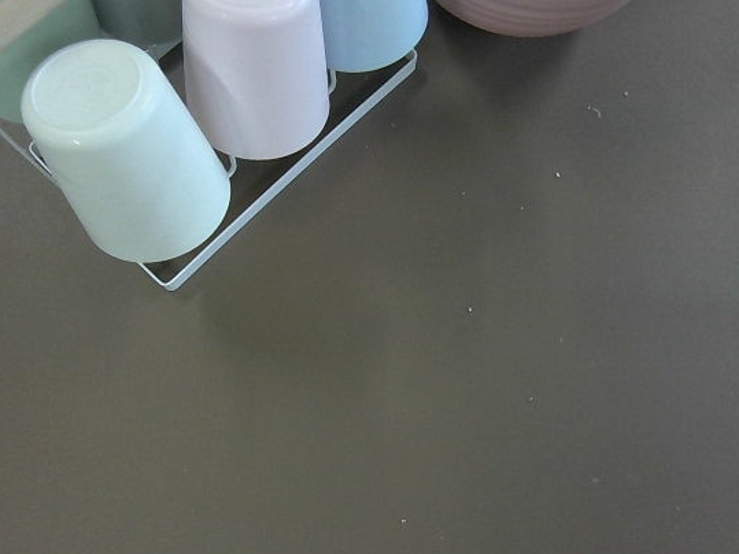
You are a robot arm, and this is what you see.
Q1. Camera distance of the spot at pixel [385, 428]?
A. 1325 mm
B. 381 mm
C. 711 mm
D. 204 mm
A1. B.

Q2. the camera and the spot at pixel [325, 63] more than 500 mm apart?
A. No
B. Yes
A2. A.

Q3. Estimate the distance that separates the spot at pixel [218, 425] and the spot at pixel [469, 62].
A. 196 mm
B. 436 mm
C. 292 mm
A3. C.

Q4. how far away is the spot at pixel [536, 428] from the camera in this shot
A. 384 mm
B. 600 mm
A4. A.

Q5. camera to the spot at pixel [469, 62] distance pls
A. 443 mm
B. 1587 mm
C. 839 mm
D. 3002 mm
A5. A.

Q6. Depth reading at the spot at pixel [492, 199]?
A. 226 mm
B. 419 mm
A6. B.

Q7. Tell me how far into the scene the spot at pixel [488, 198] sits, measured from the camera.
A. 420 mm
B. 294 mm
A7. A.

